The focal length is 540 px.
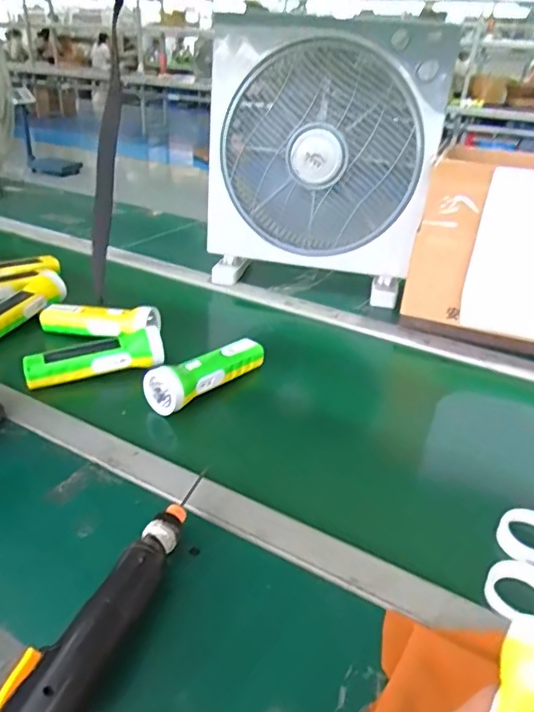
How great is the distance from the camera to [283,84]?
844mm

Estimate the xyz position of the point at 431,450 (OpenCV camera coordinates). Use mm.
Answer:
(269, 154, 876)

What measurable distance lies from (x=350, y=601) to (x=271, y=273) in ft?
2.375

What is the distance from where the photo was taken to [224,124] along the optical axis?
2.936 feet

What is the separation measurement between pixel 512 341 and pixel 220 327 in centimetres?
53.4

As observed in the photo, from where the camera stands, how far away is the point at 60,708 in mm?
319

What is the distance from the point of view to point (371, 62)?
816mm

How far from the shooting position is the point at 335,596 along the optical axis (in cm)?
43.1

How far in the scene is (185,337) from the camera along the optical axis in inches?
42.67

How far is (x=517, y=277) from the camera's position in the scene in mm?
747

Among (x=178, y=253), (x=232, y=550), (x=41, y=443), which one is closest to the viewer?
(x=232, y=550)

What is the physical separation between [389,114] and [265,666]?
0.778m

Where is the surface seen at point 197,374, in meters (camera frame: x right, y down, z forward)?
(-0.084, 0.022, 0.648)

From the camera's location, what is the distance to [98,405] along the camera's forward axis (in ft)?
2.311

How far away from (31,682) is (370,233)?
795 millimetres

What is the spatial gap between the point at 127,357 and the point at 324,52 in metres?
0.552

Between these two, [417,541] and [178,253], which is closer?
[417,541]

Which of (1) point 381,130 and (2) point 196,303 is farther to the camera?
(2) point 196,303

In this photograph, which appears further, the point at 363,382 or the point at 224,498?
the point at 363,382

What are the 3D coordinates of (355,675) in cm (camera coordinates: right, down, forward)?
(6.2, 22.3, 37.4)

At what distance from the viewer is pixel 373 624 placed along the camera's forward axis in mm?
409

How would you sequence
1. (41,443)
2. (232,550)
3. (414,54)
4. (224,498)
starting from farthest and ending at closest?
(414,54) → (41,443) → (224,498) → (232,550)

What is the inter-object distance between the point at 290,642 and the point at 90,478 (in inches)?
9.74
